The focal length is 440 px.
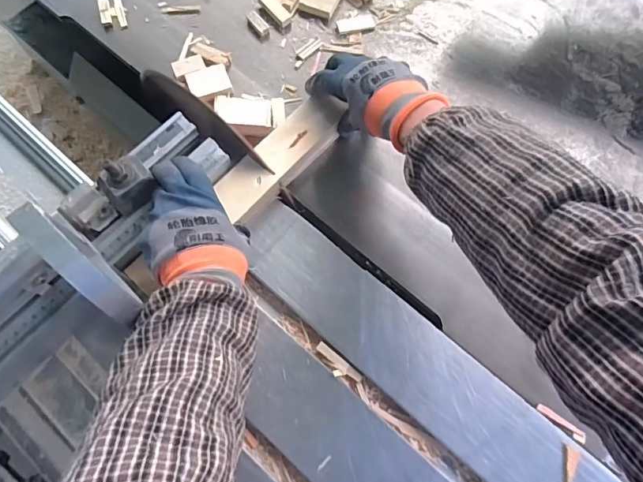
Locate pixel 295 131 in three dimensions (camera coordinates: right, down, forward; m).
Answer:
(-0.030, -0.128, 0.507)

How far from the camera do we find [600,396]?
22.7 centimetres

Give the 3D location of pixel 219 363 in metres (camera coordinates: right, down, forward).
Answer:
(-0.071, 0.084, 0.308)

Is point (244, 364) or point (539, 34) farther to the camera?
point (539, 34)

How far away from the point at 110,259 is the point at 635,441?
1.389 feet

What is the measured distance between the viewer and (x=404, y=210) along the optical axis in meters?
0.519

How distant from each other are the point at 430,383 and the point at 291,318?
15.7 centimetres

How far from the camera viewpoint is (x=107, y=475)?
0.766 feet

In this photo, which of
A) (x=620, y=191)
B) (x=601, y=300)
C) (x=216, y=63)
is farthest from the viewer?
(x=216, y=63)

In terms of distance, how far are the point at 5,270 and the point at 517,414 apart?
484 mm

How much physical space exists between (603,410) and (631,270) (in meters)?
0.075

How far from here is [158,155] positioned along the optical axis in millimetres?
457

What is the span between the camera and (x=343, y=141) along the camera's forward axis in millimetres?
543

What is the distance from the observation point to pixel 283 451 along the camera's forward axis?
0.429 m

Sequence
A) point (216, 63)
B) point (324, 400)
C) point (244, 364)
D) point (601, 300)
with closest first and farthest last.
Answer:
1. point (601, 300)
2. point (244, 364)
3. point (324, 400)
4. point (216, 63)

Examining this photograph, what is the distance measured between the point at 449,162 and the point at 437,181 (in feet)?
0.058

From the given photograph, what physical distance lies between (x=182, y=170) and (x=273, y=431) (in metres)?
0.267

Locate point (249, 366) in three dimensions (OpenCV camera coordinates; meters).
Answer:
(-0.057, 0.098, 0.347)

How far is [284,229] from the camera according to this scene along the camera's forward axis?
0.501 m

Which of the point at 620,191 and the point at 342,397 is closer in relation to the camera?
the point at 620,191

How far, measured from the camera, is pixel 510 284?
0.965ft

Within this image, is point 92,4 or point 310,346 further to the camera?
point 92,4

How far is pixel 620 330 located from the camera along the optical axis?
9.16 inches
